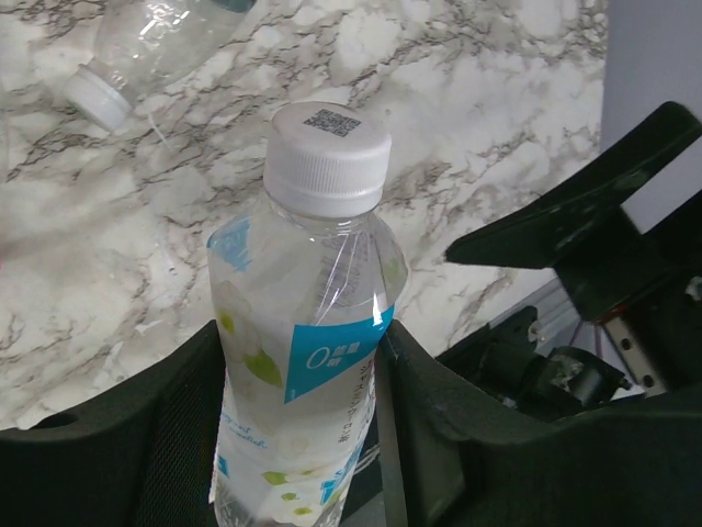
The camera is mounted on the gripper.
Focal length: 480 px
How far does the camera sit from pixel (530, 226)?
Around 23.8cm.
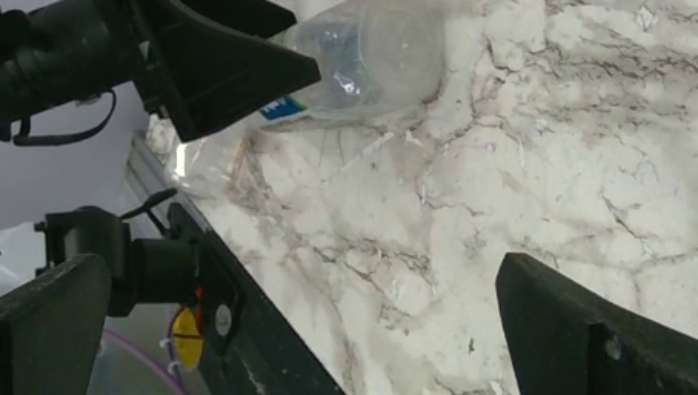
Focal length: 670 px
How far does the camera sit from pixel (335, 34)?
Around 39.0cm.
